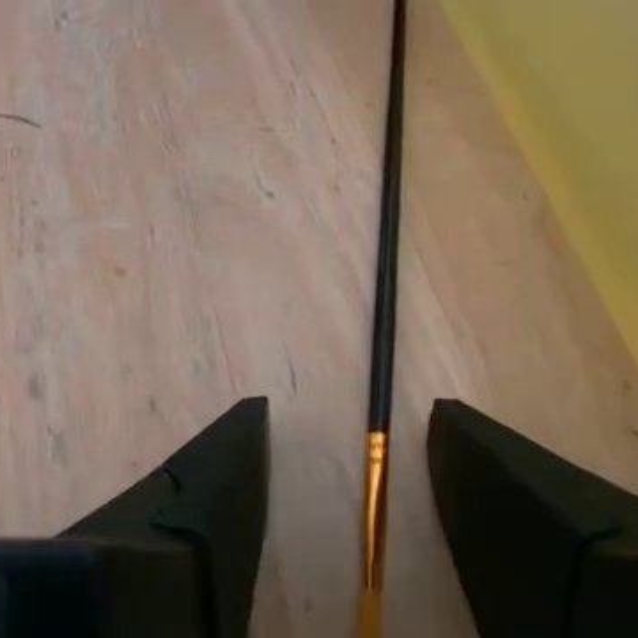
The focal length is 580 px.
Q: in the end effector's frame, how should the end effector translate to align with the thin dark brush at x=385, y=266? Use a full sentence.
Depth aside, aligning with the thin dark brush at x=385, y=266 needs a move of 6 mm right and 30 mm up.

